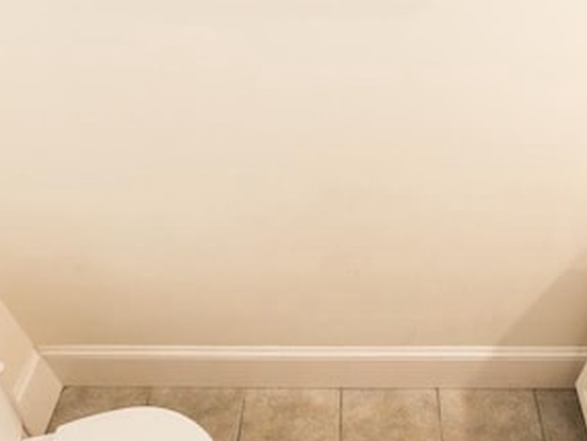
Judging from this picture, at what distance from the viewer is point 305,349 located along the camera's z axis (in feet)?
5.59

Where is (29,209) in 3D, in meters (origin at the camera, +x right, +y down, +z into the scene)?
(-0.55, -0.02, 1.38)

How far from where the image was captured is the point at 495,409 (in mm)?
1705

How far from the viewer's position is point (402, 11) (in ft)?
3.19

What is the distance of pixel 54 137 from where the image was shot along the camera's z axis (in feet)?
4.03

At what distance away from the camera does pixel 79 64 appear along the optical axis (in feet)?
3.62

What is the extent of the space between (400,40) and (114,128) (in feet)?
1.83

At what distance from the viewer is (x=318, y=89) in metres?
1.10

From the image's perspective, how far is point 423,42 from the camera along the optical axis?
39.6 inches

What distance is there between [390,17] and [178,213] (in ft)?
2.07

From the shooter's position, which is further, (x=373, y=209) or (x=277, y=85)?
(x=373, y=209)

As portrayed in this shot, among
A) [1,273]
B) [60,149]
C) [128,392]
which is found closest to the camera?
[60,149]

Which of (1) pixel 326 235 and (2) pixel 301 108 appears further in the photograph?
(1) pixel 326 235

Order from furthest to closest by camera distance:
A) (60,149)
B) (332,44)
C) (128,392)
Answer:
(128,392) > (60,149) > (332,44)

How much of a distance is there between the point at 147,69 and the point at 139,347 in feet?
3.03

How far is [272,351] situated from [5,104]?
91 cm

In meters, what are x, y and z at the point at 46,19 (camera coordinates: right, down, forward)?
(-0.39, -0.32, 1.04)

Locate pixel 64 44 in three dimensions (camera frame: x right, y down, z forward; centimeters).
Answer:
(-37, -29, 107)

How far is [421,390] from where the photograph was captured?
177cm

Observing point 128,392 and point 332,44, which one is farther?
point 128,392

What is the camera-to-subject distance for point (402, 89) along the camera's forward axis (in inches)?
42.4

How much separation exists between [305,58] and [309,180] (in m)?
0.28

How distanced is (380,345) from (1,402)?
2.96 ft
